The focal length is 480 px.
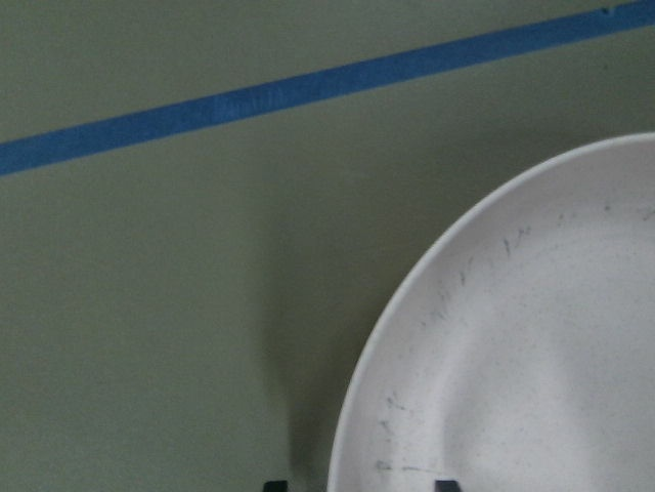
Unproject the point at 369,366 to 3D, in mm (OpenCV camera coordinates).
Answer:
(13, 37, 150)

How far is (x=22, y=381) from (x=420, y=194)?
0.485 feet

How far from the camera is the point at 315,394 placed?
167mm

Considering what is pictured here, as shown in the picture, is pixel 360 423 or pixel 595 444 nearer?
pixel 360 423

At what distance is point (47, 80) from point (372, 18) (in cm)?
11.1

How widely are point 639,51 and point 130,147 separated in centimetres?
19.1

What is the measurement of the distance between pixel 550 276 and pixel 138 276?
14.2 centimetres

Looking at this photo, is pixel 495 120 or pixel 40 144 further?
pixel 495 120

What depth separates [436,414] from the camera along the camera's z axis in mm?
162

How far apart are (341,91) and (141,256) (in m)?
0.09

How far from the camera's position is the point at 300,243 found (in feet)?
0.54

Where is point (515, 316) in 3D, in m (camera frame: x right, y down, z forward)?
(0.066, 0.024, 0.167)

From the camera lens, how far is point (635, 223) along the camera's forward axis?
0.17m

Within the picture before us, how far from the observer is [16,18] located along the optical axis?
15.2 cm

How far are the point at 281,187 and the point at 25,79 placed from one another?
8.9 cm

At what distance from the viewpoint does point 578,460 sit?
170 millimetres

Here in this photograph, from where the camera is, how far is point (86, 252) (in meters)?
0.16

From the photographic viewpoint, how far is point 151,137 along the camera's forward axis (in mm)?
158

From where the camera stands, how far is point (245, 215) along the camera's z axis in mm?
163

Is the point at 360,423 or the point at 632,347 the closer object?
the point at 360,423

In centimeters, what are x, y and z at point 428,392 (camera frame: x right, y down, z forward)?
(3.4, 4.8, 16.1)
